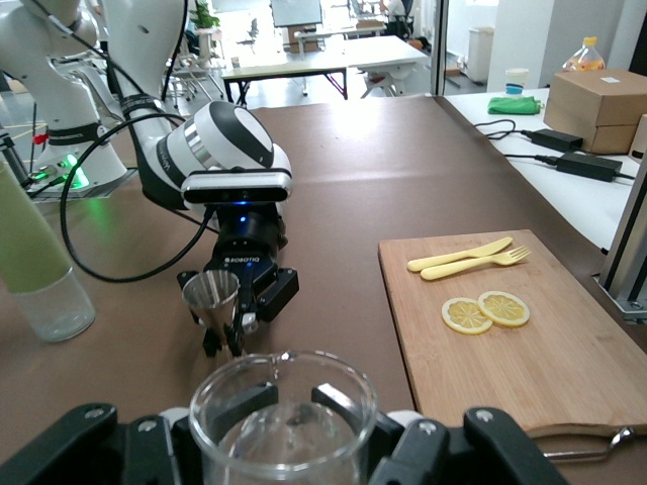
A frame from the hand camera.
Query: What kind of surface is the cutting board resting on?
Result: A brown tabletop
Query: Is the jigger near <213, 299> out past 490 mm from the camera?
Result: Nope
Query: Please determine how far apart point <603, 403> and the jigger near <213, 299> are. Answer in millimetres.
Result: 357
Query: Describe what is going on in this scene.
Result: A white robot arm with a black gripper holds a small metal cup above a brown table, while the gripper nearest the camera holds a clear glass beaker. A wooden board with lemon slices and yellow cutlery sits to the right. Behind them is a bright room with tables, and a side table holds a cardboard box and black power adapters.
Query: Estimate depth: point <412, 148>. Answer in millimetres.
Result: 1010
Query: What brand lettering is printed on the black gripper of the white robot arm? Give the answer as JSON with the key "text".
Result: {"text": "ROBOTIQ"}
